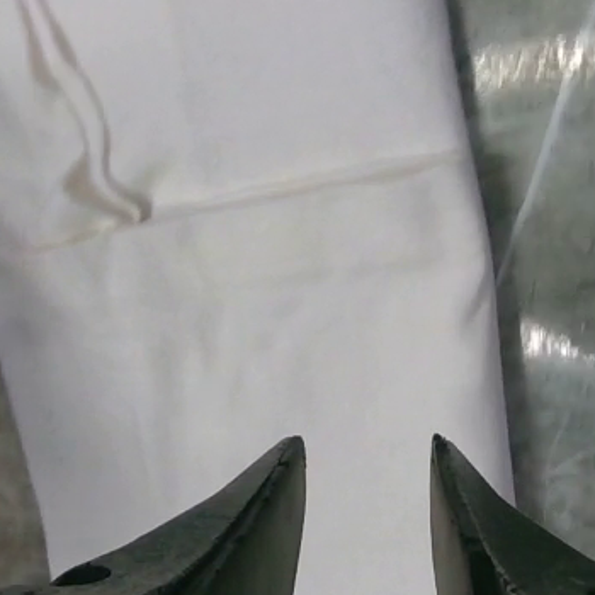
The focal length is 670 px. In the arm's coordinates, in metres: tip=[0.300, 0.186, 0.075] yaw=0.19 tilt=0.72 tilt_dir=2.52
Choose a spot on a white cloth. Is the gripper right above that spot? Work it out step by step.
White cloth: at (203, 174)
Spot straight below the gripper: (483, 365)
Gap right in the picture ≈ -0.105 m
Gap up in the picture ≈ 0.051 m
Picture right, in the arm's axes = (cos(yaw), sin(yaw)) = (cos(0.19), sin(0.19)) = (0.982, 0.189)
Picture up, in the arm's axes = (-sin(yaw), cos(yaw)) = (-0.189, 0.982)
Move = gap right × picture right + gap up × picture up = -0.105 × (0.982, 0.189) + 0.051 × (-0.189, 0.982) = (-0.113, 0.030) m
New position = tip + move = (0.300, 0.186) + (-0.113, 0.030) = (0.187, 0.216) m
Distance to move = √((-0.113)² + 0.030²) = 0.117 m
Lined up (within 0.02 m)? 0.117 ≥ 0.02, so no
